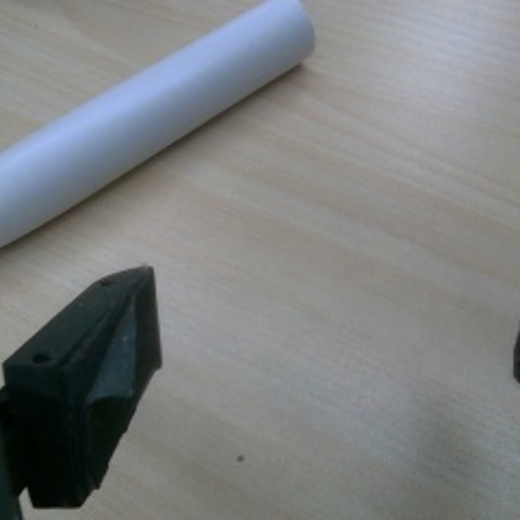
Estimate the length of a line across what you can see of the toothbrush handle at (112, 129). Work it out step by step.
Actual size ≈ 2.5 cm
Edges: (94, 99), (134, 166)
Apparent size = √((134 - 94)² + (166 - 99)²) = 78 px
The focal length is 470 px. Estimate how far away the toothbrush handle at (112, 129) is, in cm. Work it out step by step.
Depth = focal length × actual size / apparent size = 470 × 2.5 / 78 = 15.1 cm
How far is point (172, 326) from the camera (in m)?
0.142
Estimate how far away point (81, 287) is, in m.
0.149
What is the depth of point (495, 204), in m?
0.161
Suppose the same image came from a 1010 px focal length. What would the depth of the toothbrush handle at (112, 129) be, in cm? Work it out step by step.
Depth = focal length × actual size / apparent size = 1010 × 2.5 / 78 = 32.4 cm
